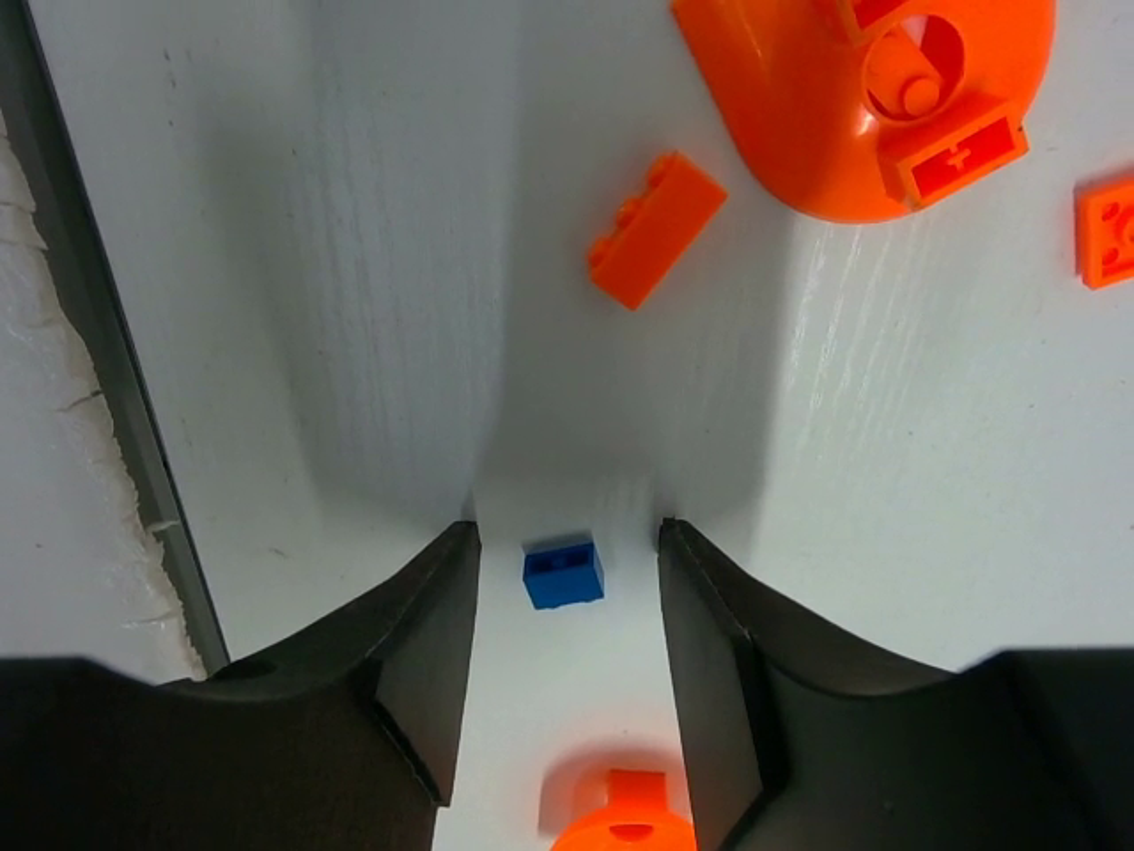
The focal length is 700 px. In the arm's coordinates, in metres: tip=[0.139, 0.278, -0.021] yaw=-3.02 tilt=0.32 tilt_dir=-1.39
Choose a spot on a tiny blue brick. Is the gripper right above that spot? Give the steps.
Tiny blue brick: pixel (560, 577)
Where the gripper would land: (566, 531)
Offset right in the image ≈ -0.002 m
Offset up in the image ≈ -0.008 m
Image right, in the arm's axes = (cos(yaw), sin(yaw)) = (cos(-3.02), sin(-3.02)) = (-0.993, -0.121)
Image up, in the arm's axes = (-sin(yaw), cos(yaw)) = (0.121, -0.993)
Move = offset right · image right + offset up · image up = -0.002 · (-0.993, -0.121) + (-0.008) · (0.121, -0.993) = (0.001, 0.008) m
New position = tip + move = (0.139, 0.278) + (0.001, 0.008) = (0.140, 0.286) m
Distance to move = √(0.001² + 0.008²) = 0.008 m
Lined up (within 0.02 m)? 0.008 < 0.02, so yes
